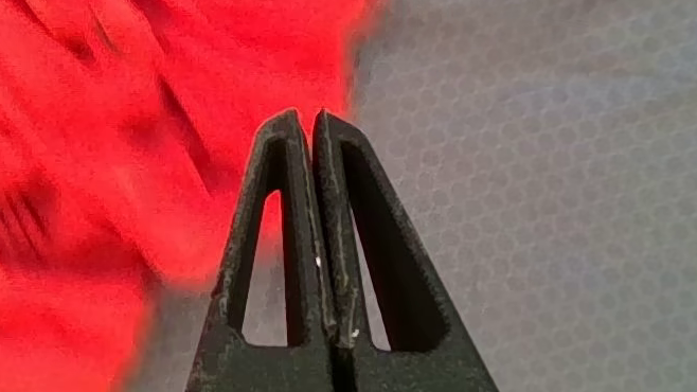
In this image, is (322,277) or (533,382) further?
(533,382)

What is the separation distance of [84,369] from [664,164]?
22.7 centimetres

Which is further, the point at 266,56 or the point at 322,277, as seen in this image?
the point at 266,56

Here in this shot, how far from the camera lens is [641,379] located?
0.911 ft

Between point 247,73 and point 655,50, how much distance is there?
0.15 m

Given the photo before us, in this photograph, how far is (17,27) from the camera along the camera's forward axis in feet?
0.76

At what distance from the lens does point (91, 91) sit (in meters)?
0.23

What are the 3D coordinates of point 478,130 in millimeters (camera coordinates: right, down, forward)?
(48, -25, 265)

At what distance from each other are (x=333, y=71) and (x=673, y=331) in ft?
0.52

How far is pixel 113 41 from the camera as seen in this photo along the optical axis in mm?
231

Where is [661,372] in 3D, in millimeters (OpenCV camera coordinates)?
(114, 64, 277)

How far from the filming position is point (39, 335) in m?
0.24

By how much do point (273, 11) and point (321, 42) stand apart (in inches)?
0.79

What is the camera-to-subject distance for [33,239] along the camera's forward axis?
24.7 centimetres

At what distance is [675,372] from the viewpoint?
0.907ft

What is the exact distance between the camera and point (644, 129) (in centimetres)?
26.7

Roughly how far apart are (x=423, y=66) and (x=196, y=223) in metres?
0.10

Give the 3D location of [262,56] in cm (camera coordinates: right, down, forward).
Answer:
(-3.0, -4.9, 23.3)

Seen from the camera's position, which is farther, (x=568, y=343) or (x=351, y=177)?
(x=568, y=343)

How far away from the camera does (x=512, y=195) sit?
26.9cm
